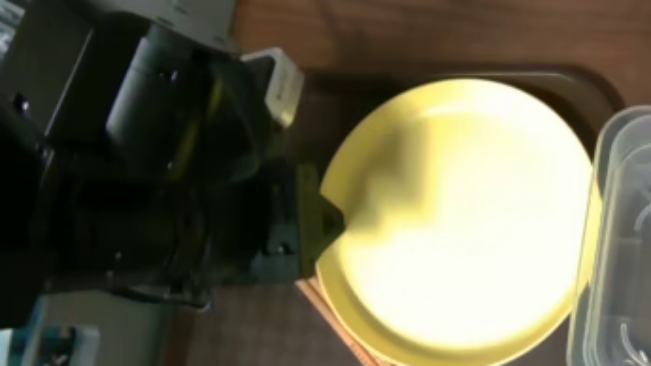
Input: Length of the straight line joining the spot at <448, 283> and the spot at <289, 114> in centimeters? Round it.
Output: 14 centimeters
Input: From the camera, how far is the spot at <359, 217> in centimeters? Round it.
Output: 42 centimeters
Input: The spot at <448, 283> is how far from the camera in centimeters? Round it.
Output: 38 centimeters
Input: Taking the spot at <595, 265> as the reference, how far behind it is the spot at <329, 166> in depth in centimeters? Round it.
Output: 20 centimeters
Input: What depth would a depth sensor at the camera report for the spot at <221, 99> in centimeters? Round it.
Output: 26 centimeters
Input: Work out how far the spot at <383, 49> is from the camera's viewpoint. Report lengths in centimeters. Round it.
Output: 45 centimeters
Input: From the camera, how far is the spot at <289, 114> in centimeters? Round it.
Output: 35 centimeters
